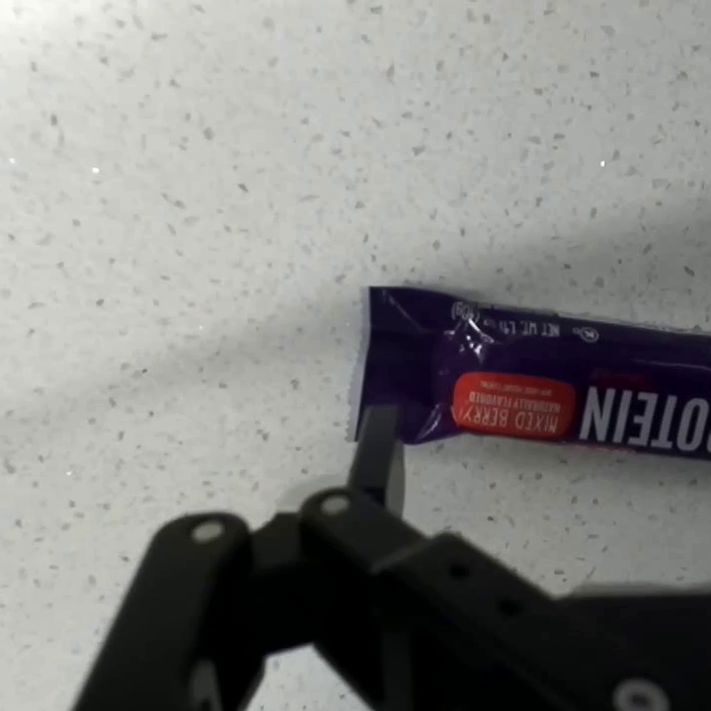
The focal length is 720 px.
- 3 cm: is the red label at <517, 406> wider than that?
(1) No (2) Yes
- (1)
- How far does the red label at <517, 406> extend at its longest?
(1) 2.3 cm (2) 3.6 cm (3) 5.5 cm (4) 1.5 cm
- (2)
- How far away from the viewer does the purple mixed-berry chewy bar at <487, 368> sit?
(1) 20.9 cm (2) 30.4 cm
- (1)
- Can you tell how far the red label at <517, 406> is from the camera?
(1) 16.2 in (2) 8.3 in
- (2)
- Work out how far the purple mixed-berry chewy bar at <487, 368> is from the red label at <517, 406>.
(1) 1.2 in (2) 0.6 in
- (2)
